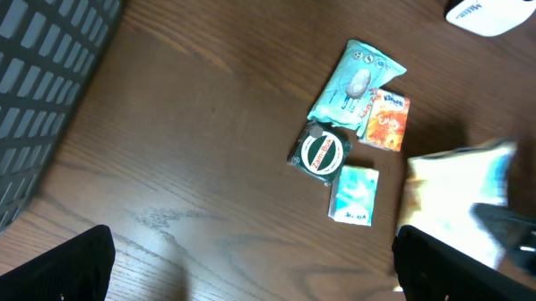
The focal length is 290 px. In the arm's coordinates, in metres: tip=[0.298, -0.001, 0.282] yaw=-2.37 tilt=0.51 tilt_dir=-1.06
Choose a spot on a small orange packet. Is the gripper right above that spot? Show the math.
Small orange packet: at (384, 134)
Where the gripper would land: (218, 173)
Offset right in the image ≈ 0.212 m
Offset up in the image ≈ 0.053 m
Image right, in the arm's axes = (cos(yaw), sin(yaw)) = (cos(-2.37), sin(-2.37)) = (-0.717, -0.697)
Image up, in the arm's axes = (-sin(yaw), cos(yaw)) = (0.697, -0.717)
Move = offset right × image right + offset up × image up = 0.212 × (-0.717, -0.697) + 0.053 × (0.697, -0.717) = (-0.115, -0.186) m
Target = tip + move = (0.298, -0.001) + (-0.115, -0.186) = (0.183, -0.187) m
Distance to move = √((-0.115)² + (-0.186)²) = 0.219 m
Lined up (within 0.02 m)? 0.219 ≥ 0.02, so no
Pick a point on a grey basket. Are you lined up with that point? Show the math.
Grey basket: at (40, 21)
Where the gripper would land: (218, 173)
Offset right in the image ≈ -0.137 m
Offset up in the image ≈ 0.120 m
Image right, in the arm's axes = (cos(yaw), sin(yaw)) = (cos(-2.37), sin(-2.37)) = (-0.717, -0.697)
Image up, in the arm's axes = (-sin(yaw), cos(yaw)) = (0.697, -0.717)
Move = offset right × image right + offset up × image up = -0.137 × (-0.717, -0.697) + 0.120 × (0.697, -0.717) = (0.182, 0.009) m
Target = tip + move = (0.298, -0.001) + (0.182, 0.009) = (0.480, 0.008) m
Distance to move = √(0.182² + 0.009²) = 0.182 m
Lined up (within 0.02 m)? 0.182 ≥ 0.02, so no
